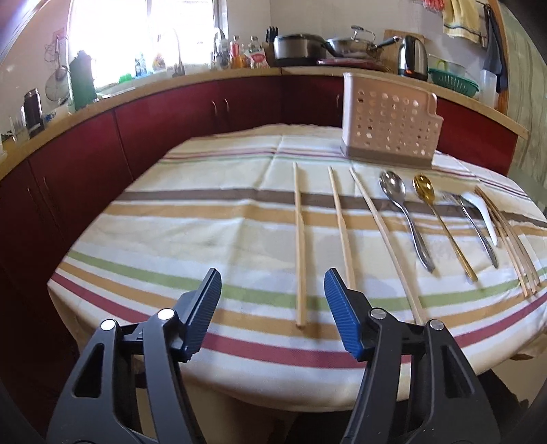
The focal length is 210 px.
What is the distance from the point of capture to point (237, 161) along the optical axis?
13.16 inches

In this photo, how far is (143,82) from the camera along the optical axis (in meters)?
0.83

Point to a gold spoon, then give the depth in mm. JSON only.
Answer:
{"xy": [441, 225], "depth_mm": 191}

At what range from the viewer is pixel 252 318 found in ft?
0.43

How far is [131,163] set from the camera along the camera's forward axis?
1.847ft

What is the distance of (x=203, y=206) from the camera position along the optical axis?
0.776 feet

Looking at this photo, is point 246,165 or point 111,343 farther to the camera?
point 246,165

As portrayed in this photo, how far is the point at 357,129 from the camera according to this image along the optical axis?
0.963 feet

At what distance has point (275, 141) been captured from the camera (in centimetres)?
40.4

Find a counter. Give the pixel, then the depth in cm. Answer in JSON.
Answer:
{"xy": [167, 81], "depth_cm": 51.3}

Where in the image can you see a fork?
(475,229)

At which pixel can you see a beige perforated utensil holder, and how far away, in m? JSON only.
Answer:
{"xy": [390, 130], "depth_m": 0.278}

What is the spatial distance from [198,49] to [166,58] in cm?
25.3

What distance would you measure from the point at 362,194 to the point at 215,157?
25.5 centimetres

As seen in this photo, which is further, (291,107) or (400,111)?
(291,107)

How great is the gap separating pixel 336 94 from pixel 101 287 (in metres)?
0.96

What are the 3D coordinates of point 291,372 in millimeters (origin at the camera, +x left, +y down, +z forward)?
(-11, 91, 101)

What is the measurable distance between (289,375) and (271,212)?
0.16 metres

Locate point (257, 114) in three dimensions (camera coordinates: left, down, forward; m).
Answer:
(0.075, -0.488, 0.882)

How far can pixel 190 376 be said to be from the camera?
0.320 feet

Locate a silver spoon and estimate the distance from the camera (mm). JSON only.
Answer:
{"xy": [393, 185], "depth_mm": 234}

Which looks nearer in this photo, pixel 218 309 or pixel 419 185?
pixel 218 309

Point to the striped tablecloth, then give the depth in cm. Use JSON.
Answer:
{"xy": [212, 219], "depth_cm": 21.8}
